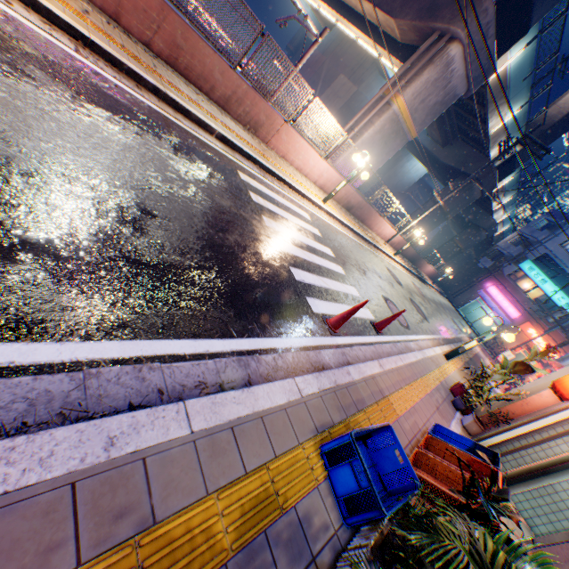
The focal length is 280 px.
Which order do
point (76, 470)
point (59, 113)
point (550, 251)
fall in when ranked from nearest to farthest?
point (76, 470) < point (59, 113) < point (550, 251)

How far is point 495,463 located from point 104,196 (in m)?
6.39

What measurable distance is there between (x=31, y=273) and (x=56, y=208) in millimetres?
790

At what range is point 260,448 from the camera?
2262 mm

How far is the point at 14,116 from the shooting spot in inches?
111

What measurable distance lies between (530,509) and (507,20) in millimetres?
17315

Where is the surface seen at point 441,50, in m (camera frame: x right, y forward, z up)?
(6.73, 12.22, 10.06)

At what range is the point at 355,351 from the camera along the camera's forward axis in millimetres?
5328

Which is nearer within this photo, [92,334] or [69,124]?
[92,334]

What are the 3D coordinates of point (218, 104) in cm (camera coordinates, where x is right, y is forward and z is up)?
(-194, 836, 528)

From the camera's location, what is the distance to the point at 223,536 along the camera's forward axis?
1697 millimetres

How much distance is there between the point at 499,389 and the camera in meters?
16.7

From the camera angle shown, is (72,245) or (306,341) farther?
(306,341)

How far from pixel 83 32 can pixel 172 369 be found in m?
5.92

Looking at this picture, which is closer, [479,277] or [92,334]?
[92,334]

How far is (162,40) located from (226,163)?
3.30m

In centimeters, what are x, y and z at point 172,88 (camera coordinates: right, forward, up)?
(-251, 636, 438)

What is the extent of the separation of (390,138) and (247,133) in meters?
9.12

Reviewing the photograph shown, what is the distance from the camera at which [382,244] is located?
18814 mm

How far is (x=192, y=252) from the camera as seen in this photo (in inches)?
140

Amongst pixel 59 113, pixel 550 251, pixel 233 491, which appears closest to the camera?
pixel 233 491

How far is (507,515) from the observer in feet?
7.19

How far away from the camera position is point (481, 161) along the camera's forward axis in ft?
73.6
